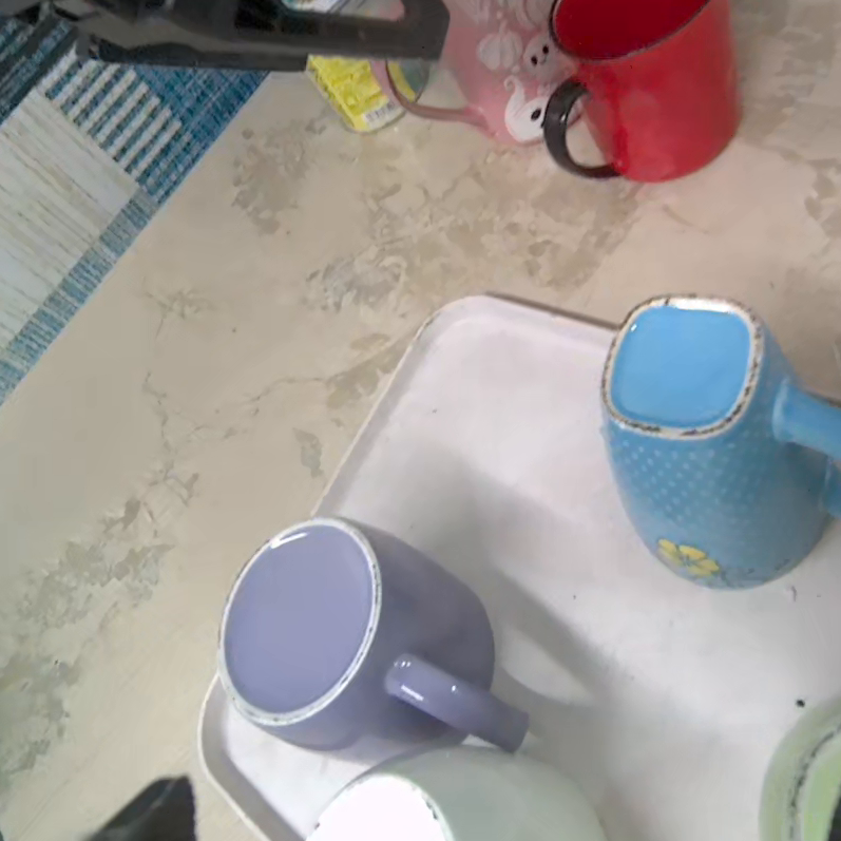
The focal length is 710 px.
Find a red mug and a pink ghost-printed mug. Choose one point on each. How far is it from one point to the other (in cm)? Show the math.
Red mug: pixel (642, 7), depth ≈ 39.7 cm
Pink ghost-printed mug: pixel (521, 65), depth ≈ 41.1 cm
Gap in the image plane ≈ 7.1 cm
Depth gap = 41.1 - 39.7 = 1.4 cm
Straight-line distance = sqrt(gap in the image plane^2 + depth gap^2) = sqrt(7.1^2 + 1.4^2) = 7.2 cm
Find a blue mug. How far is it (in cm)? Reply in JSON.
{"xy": [732, 452], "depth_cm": 22.0}
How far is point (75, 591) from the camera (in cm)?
45.2
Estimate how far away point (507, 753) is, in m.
0.259
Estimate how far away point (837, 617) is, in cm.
27.4
